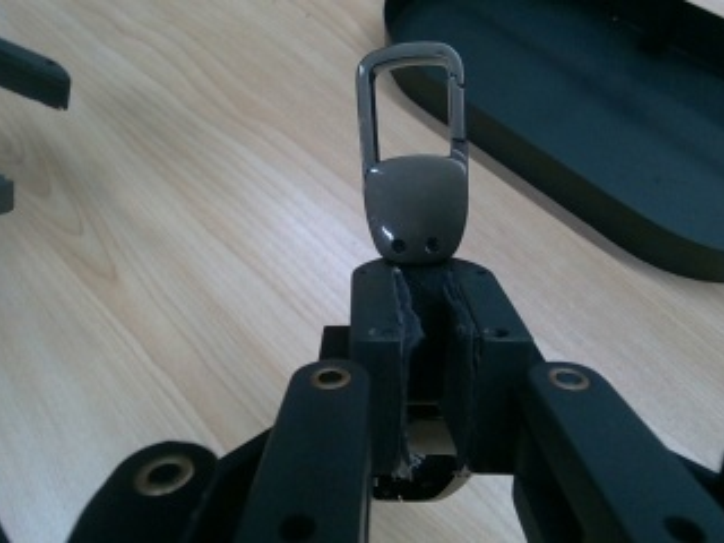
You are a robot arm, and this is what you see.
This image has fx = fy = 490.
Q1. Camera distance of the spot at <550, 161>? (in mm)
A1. It's 252 millimetres away.

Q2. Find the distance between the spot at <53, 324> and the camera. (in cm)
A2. The depth is 25.9 centimetres.

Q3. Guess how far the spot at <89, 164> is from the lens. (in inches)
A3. 12.1 inches, roughly.

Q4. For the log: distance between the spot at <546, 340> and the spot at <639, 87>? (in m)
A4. Straight line: 0.185 metres.

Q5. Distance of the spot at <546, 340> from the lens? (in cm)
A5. Looks like 23.7 centimetres.

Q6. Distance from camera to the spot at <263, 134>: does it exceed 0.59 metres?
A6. no

